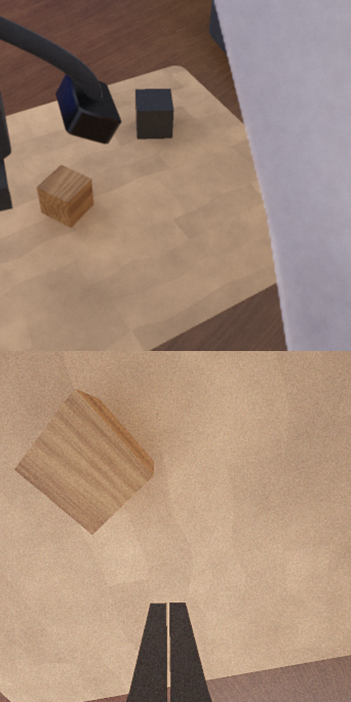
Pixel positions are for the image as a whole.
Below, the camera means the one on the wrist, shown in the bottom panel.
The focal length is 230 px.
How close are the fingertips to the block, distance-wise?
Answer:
0.065 m
